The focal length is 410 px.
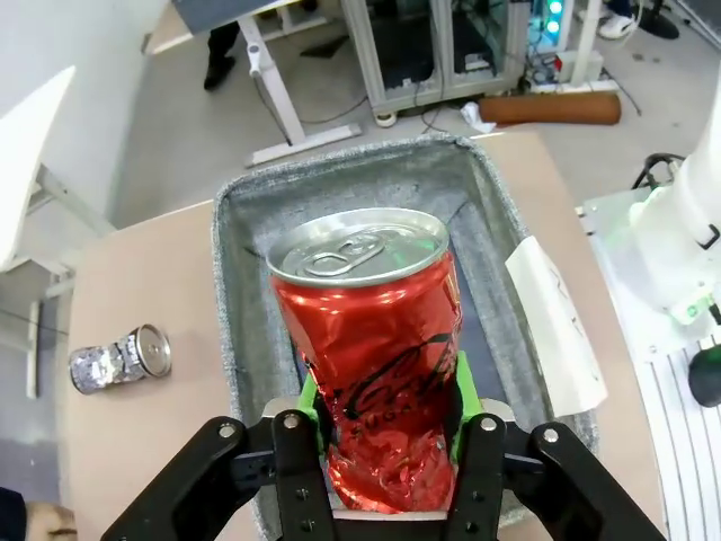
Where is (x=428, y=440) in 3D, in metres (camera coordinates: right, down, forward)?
(0.024, 0.057, 0.133)

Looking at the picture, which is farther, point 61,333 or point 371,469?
point 61,333

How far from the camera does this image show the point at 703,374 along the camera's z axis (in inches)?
14.61

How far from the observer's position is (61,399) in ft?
4.58

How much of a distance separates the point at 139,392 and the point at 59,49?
6.882 ft

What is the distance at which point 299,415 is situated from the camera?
112 mm

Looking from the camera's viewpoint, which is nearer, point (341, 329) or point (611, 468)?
point (341, 329)

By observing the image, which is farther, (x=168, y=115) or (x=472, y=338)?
(x=168, y=115)

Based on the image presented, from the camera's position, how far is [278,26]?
204.9cm

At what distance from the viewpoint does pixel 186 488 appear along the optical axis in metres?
0.08

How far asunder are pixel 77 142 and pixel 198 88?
2.511 ft

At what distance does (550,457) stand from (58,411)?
6.431 feet

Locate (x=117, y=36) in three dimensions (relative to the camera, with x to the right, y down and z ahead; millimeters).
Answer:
(-1575, -1554, 1988)

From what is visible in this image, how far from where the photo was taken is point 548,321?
0.854 feet

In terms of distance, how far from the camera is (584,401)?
22.2cm

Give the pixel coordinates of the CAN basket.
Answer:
(234, 293)

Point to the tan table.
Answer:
(148, 475)

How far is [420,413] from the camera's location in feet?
0.42

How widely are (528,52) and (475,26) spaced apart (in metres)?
0.25

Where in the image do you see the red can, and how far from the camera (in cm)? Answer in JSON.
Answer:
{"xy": [377, 327], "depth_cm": 10.8}
